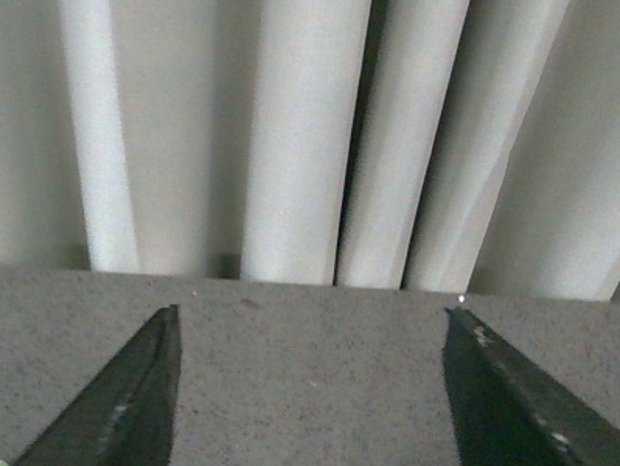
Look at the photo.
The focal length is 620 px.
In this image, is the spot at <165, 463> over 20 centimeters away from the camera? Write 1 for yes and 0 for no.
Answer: 0
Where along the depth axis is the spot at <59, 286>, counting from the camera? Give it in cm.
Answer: Approximately 48.1 centimeters.
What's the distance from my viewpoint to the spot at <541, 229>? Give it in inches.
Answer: Approximately 21.2 inches.
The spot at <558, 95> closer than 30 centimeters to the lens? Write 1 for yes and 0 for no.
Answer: 0
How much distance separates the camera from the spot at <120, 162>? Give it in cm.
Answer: Approximately 44.1 centimeters.
